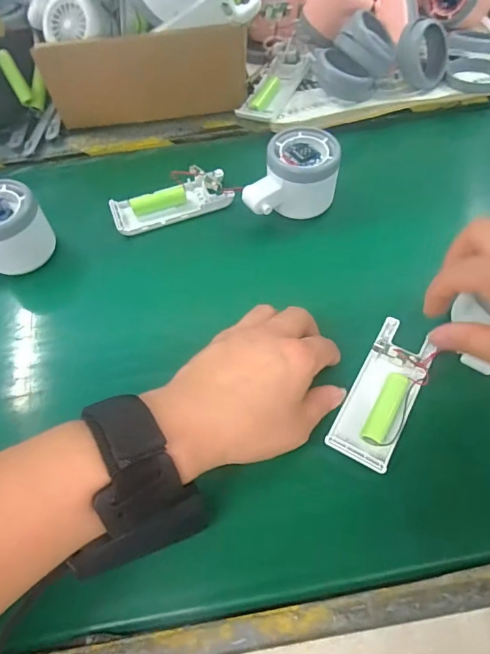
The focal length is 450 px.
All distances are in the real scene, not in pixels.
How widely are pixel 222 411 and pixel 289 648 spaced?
0.120 meters

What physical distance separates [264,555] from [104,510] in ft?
0.388

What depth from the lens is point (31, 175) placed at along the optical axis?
16.80 inches

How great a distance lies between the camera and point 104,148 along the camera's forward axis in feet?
1.486

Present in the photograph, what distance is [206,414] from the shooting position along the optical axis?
0.206 m

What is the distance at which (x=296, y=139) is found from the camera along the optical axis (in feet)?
1.213

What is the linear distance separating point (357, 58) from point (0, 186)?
1.130ft

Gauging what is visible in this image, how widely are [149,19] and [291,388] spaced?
14.48 inches

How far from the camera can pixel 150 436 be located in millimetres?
185

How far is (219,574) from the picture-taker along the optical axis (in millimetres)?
252

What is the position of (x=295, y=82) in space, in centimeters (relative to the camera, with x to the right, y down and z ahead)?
(5.2, -25.6, 46.8)

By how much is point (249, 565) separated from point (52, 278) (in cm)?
28.1

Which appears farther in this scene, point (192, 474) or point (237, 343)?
point (237, 343)

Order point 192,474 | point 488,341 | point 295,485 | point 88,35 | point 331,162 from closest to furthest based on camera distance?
point 192,474
point 488,341
point 295,485
point 331,162
point 88,35

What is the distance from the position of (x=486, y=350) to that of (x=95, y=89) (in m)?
0.414

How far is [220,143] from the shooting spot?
0.454m

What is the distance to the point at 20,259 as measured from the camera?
37.2 cm

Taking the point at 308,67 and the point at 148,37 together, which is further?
the point at 308,67

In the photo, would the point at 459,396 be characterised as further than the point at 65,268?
No

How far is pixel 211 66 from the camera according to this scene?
42.9 cm

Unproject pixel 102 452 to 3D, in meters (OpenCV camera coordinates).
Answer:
(-0.058, 0.051, 0.181)

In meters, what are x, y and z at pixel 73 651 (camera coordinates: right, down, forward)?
(-0.086, 0.164, 0.226)

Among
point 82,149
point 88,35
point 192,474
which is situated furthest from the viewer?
point 82,149
